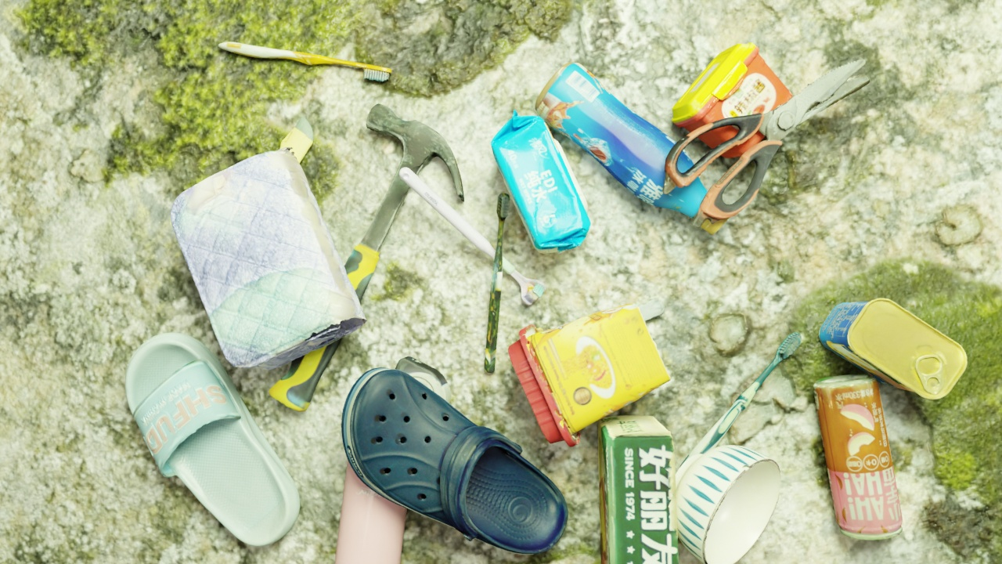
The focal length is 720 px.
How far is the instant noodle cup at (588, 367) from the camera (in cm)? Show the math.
Opposite edges: (524, 391), (663, 362)
Physical size ≈ 13.4 cm
Size in pixels = √((663 − 524)² + (391 − 362)²) = 142 px
Depth = focal length × physical size / size in pixels = 720 × 13.4 / 142 = 67.9 cm
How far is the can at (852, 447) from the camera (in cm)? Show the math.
Opposite edges: (843, 375), (873, 540)
Physical size ≈ 16.0 cm
Size in pixels = √((873 − 843)² + (540 − 375)²) = 168 px
Depth = focal length × physical size / size in pixels = 720 × 16.0 / 168 = 68.6 cm
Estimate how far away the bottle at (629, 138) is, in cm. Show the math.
Opposite edges: (547, 82), (722, 224)
Physical size ≈ 22.2 cm
Size in pixels = √((722 − 547)² + (224 − 82)²) = 225 px
Depth = focal length × physical size / size in pixels = 720 × 22.2 / 225 = 71.0 cm
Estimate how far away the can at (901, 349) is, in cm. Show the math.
Opposite edges: (833, 307), (956, 383)
Physical size ≈ 13.6 cm
Size in pixels = √((956 − 833)² + (383 − 307)²) = 145 px
Depth = focal length × physical size / size in pixels = 720 × 13.6 / 145 = 67.5 cm
